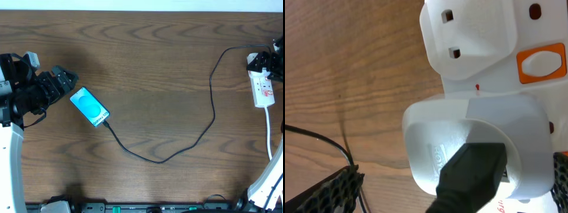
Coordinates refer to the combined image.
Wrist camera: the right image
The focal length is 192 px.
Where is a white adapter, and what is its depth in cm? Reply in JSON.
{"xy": [453, 133], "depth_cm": 7.7}
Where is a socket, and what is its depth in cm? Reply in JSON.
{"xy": [495, 35], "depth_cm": 8.9}
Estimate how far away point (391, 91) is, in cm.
16.2
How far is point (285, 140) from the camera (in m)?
0.272
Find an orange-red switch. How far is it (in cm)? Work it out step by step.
Pixel: (542, 62)
Opposite edges: (517, 68), (565, 59)
Apparent size = √((565 - 517)² + (68 - 59)²) = 49 px
True size ≈ 2.2 cm
Distance from the camera = focal length × true size / apparent size = 192 × 2.2 / 49 = 8.6 cm
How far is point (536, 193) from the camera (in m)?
0.074
